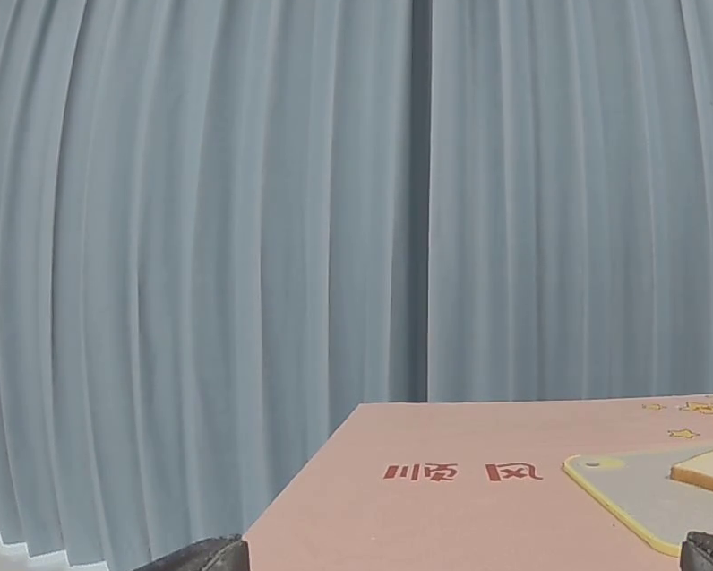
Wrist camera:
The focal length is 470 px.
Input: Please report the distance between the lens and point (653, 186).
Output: About 111.3 centimeters.
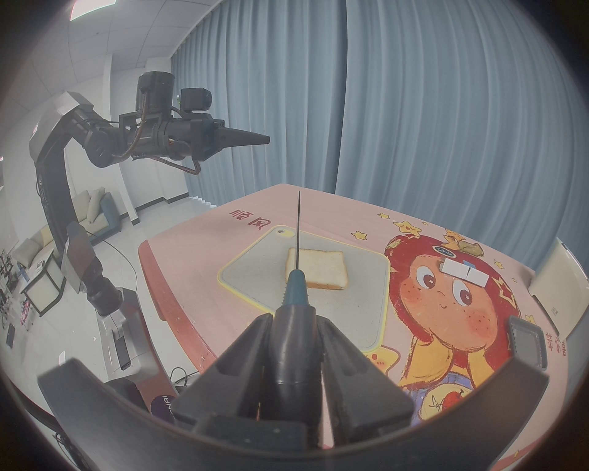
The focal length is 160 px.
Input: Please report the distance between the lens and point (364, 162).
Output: About 87.5 centimeters.
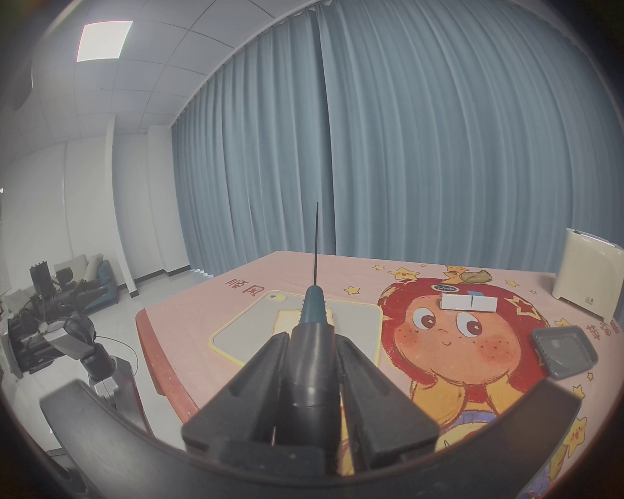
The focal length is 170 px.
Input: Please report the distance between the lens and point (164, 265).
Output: About 258.3 centimeters.
